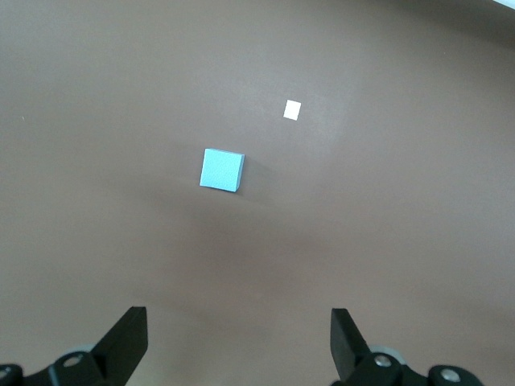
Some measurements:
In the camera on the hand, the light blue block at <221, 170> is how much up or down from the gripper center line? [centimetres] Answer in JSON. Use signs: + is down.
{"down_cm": -7.3}
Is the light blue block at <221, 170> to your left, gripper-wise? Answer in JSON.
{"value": true}
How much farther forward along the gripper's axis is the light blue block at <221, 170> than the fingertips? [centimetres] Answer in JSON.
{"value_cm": 34.2}
